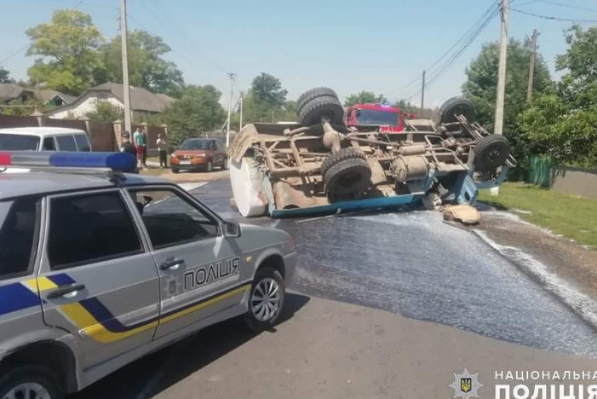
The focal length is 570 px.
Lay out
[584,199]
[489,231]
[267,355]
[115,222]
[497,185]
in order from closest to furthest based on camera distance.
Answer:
[115,222], [267,355], [489,231], [497,185], [584,199]

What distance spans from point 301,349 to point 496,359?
64.3 inches

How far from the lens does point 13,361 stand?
3045mm

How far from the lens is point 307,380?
14.2 feet

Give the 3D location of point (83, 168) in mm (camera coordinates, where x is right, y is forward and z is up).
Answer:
(-1519, 4032, 220)

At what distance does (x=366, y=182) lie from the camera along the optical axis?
11329mm

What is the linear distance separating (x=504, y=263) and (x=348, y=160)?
11.9 ft

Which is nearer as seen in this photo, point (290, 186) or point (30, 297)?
point (30, 297)

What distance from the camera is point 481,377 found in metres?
4.42

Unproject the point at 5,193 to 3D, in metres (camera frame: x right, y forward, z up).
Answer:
(-1.68, 3.26, 0.04)

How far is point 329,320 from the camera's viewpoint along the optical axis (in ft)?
18.7

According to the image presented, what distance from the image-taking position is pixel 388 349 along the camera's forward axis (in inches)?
194

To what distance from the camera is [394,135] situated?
44.5ft

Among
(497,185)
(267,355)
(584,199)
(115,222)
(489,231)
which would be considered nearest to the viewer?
(115,222)

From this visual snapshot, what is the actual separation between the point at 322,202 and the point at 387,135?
293 cm

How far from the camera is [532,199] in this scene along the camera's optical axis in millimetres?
17867

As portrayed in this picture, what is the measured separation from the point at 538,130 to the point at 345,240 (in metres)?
15.1

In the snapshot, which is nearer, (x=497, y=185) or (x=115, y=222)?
(x=115, y=222)

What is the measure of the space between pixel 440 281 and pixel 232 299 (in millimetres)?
3318

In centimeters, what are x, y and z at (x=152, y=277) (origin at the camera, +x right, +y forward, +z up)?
(-101, 393, -54)

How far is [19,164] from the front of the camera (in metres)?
4.23

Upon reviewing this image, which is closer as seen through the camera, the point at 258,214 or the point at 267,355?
the point at 267,355

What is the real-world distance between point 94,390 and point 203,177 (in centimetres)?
1851
